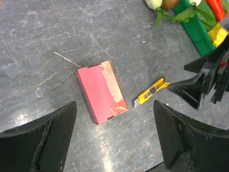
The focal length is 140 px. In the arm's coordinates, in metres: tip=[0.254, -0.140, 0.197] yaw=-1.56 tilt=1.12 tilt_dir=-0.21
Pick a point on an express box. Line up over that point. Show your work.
Express box: pixel (102, 91)
Where the gripper would land: (80, 110)
Gap right in the image ~ 0.041 m
Gap up in the image ~ 0.041 m
Image right, in the arm's axes = (cos(yaw), sin(yaw)) = (cos(-1.56), sin(-1.56)) = (0.011, -1.000)
Image up, in the arm's axes = (-sin(yaw), cos(yaw)) = (1.000, 0.011)
Move = gap right * image right + gap up * image up = 0.041 * (0.011, -1.000) + 0.041 * (1.000, 0.011) = (0.041, -0.041) m
New position = tip + move = (0.254, -0.140) + (0.041, -0.041) = (0.295, -0.181) m
Length of the move = sqrt(0.041**2 + (-0.041)**2) = 0.058 m
Lined up before moving (within 0.02 m)? 0.058 >= 0.02, so no
